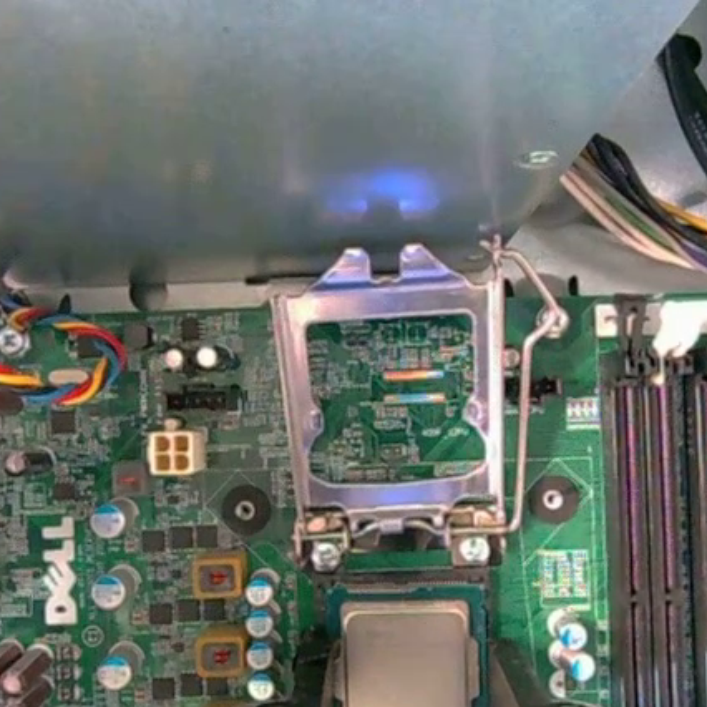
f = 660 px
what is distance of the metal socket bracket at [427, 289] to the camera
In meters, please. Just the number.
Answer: 0.137
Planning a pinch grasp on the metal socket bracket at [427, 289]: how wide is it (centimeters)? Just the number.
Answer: 4.8
